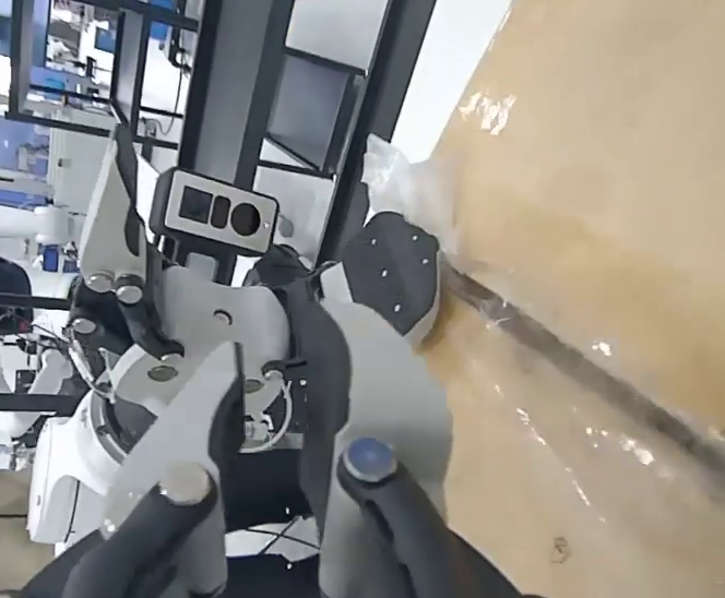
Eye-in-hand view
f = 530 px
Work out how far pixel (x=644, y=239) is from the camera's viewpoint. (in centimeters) 15.9cm
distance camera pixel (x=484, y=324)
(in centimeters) 20.0cm
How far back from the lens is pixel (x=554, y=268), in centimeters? 17.9cm
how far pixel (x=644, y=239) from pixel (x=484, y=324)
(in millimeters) 61mm
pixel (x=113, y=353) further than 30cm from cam no
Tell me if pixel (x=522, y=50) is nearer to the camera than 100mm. no
